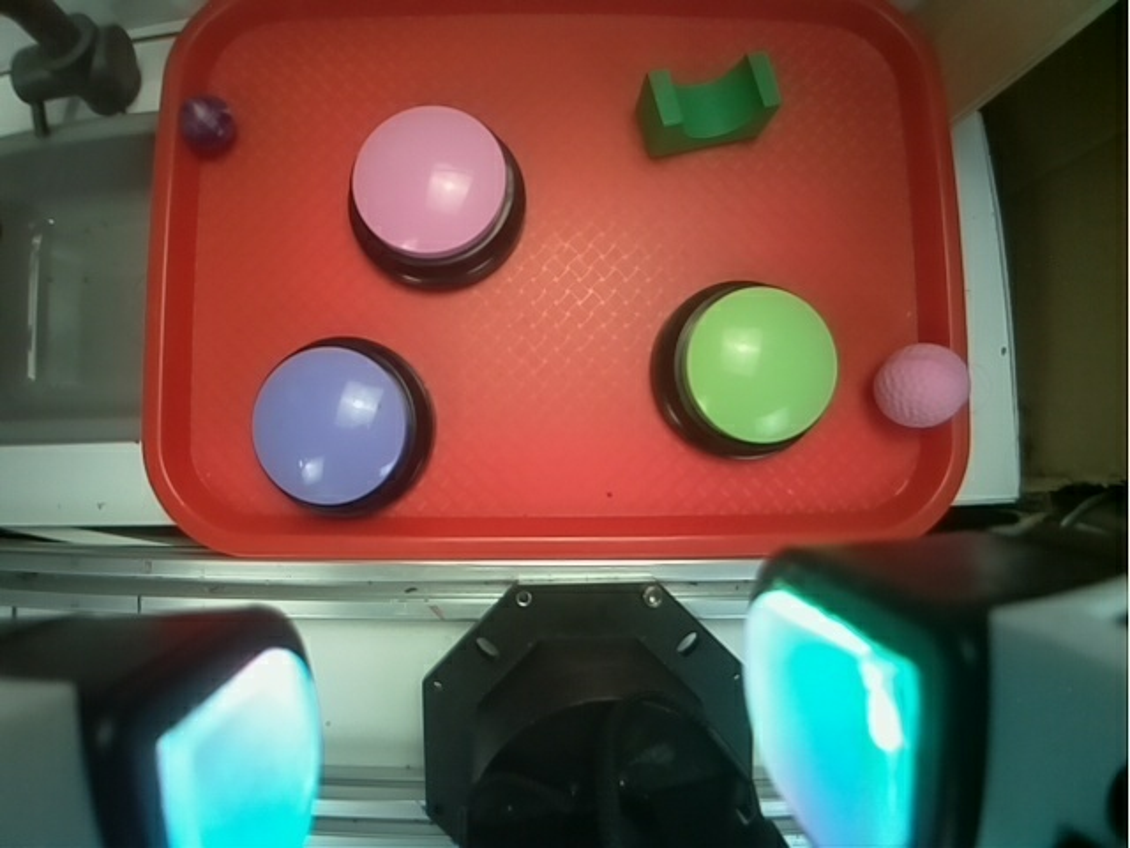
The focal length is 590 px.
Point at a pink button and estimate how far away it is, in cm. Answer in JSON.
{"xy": [431, 184], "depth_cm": 26.5}
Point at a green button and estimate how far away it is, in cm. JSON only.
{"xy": [760, 363], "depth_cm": 26.6}
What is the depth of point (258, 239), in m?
0.302
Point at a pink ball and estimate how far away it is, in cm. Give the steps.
Position in the image: (920, 386)
Edges: (873, 386), (968, 386)
Span in the image = 968 - 873 = 95 px
True span ≈ 4.2 cm
Depth = focal length · true span / span in the image = 590 · 4.2 / 95 = 26.1 cm
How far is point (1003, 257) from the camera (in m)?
0.300
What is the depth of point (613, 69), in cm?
30.9
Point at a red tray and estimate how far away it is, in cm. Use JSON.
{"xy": [567, 502], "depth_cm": 29.8}
